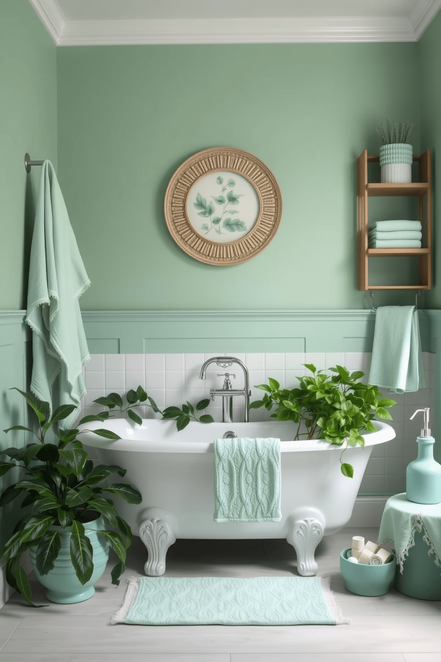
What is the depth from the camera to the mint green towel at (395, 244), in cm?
299.6
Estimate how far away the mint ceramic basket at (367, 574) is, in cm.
234.2
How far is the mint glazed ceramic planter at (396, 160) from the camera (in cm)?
300.8
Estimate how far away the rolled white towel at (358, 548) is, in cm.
238.9
